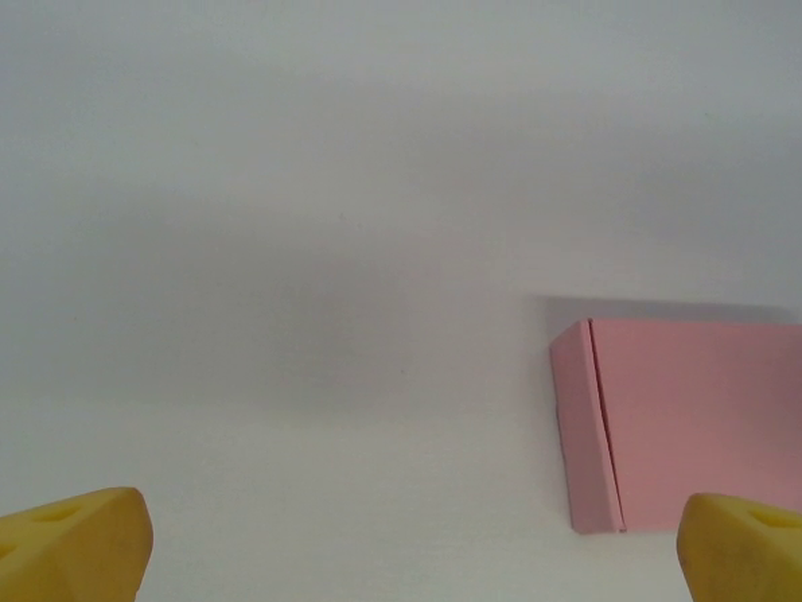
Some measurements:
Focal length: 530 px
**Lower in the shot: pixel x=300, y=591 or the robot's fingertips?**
pixel x=300, y=591

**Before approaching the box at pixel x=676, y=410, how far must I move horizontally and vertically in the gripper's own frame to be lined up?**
0.119 m to the right / 0.074 m down

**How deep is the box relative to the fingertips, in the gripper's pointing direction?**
0.138 m

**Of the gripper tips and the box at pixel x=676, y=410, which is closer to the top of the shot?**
the box at pixel x=676, y=410

